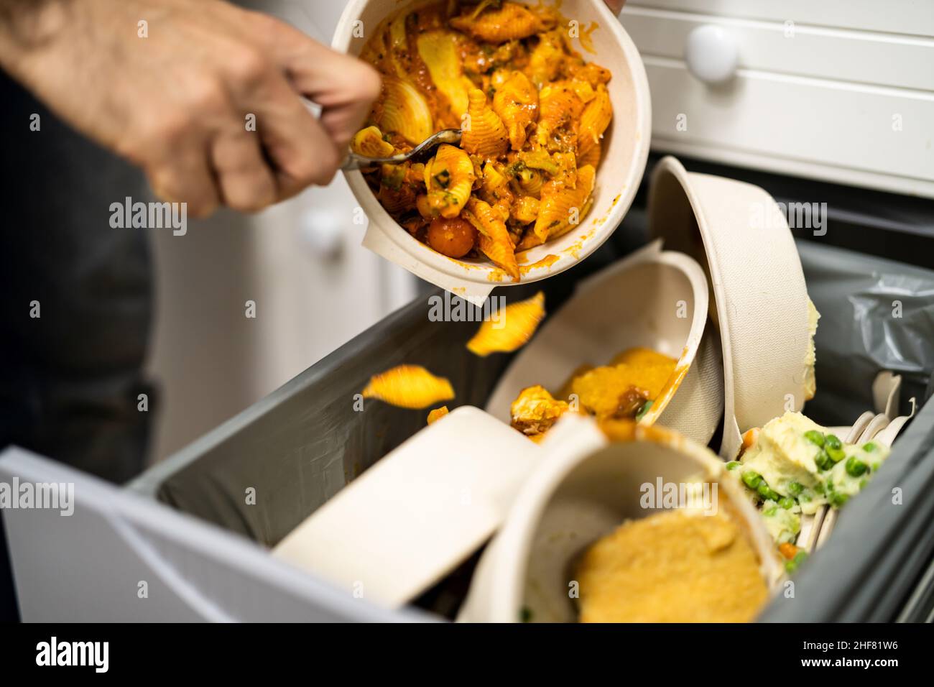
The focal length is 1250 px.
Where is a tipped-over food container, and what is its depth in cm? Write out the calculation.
Pixel: (596, 510)
Opposite edges: (478, 563), (725, 474)
Size in the image = √((725 − 478)² + (563 − 474)²) = 263 px
True size ≈ 10.5 cm
Depth = focal length × true size ÷ size in the image = 1250 × 10.5 ÷ 263 = 49.9 cm
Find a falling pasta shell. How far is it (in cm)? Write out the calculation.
Pixel: (408, 387)
Opposite edges: (366, 385), (453, 389)
Size in the image = √((453 − 366)² + (389 − 385)²) = 87 px
True size ≈ 4.6 cm
Depth = focal length × true size ÷ size in the image = 1250 × 4.6 ÷ 87 = 66.1 cm
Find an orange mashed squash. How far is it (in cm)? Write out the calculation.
Pixel: (672, 572)
Opposite edges: (576, 578), (757, 566)
Size in the image = √((757 − 576)² + (578 − 566)²) = 181 px
True size ≈ 7.2 cm
Depth = focal length × true size ÷ size in the image = 1250 × 7.2 ÷ 181 = 49.7 cm
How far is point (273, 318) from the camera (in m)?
0.97
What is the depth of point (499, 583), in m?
0.45
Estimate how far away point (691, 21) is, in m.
0.70
